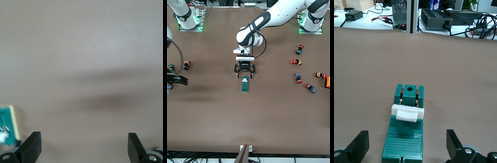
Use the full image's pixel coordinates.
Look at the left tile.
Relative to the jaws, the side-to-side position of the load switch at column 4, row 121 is 25.8 cm to the left.
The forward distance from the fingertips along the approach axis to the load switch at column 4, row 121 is 27.4 cm.
